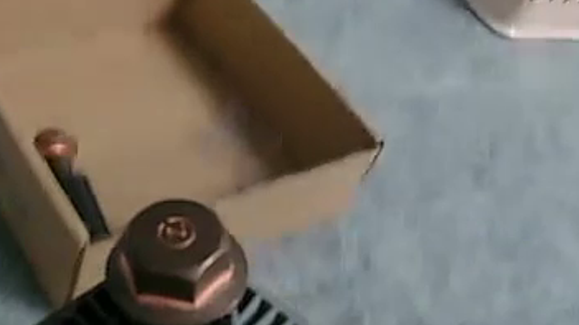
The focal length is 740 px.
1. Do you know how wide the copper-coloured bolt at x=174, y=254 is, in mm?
About 19 mm.
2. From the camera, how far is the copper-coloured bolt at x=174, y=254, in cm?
About 10.8 cm.
